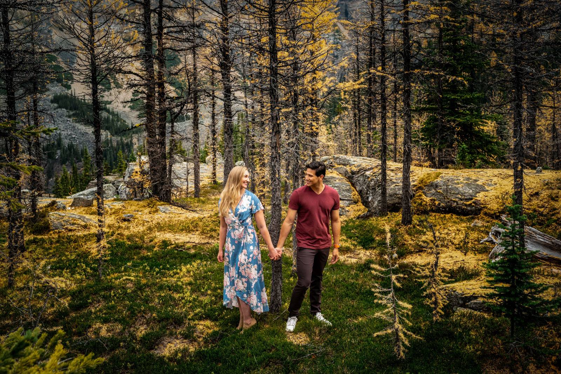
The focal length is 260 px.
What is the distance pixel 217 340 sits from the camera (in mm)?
5367

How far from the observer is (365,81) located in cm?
2359

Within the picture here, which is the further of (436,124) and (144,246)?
(436,124)

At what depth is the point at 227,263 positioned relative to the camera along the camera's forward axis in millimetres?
5367

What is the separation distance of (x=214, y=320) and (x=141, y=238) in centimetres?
686

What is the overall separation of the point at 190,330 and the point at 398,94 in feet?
57.7

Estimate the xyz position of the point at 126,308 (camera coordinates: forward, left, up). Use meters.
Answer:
(6.57, 3.88, -3.08)

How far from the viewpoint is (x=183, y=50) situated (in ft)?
45.4

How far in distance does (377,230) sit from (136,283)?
10.5 m

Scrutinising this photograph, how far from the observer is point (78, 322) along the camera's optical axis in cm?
602

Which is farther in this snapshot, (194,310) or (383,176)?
(383,176)

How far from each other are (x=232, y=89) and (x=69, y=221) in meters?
11.4

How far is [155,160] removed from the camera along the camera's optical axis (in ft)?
49.9

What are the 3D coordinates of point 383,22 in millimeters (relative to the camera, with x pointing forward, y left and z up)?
(14031, -5564, 8879)

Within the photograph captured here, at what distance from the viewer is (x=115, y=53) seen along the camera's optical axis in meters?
8.99

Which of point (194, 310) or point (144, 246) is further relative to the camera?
point (144, 246)

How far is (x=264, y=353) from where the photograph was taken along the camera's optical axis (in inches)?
187

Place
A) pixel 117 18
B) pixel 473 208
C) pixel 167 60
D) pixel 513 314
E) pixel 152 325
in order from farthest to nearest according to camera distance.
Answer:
pixel 167 60 → pixel 473 208 → pixel 117 18 → pixel 152 325 → pixel 513 314

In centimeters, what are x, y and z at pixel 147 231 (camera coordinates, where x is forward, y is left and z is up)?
(1214, 619, -209)

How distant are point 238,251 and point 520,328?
5.42 meters

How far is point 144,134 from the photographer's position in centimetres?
1928

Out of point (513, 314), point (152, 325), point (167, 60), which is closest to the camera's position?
point (513, 314)

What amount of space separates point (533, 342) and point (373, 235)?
8.38 meters
